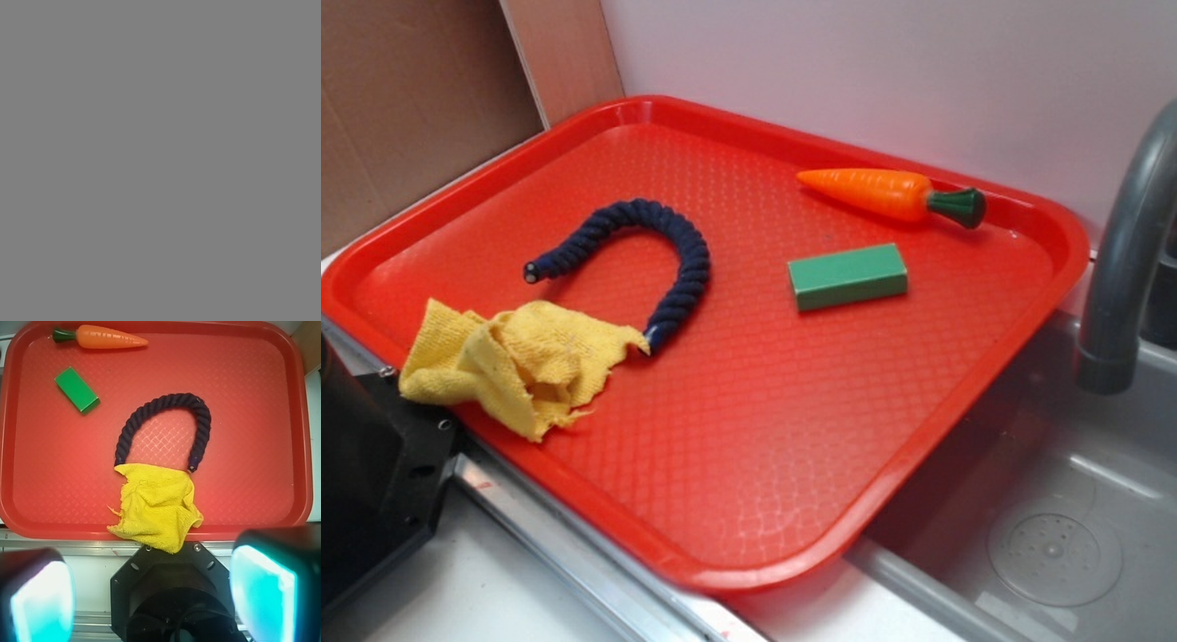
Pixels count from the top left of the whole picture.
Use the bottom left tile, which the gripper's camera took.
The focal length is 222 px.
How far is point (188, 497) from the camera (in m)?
0.268
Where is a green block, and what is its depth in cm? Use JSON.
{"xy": [77, 389], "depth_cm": 27.6}
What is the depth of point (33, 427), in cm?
28.6
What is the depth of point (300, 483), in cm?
28.4
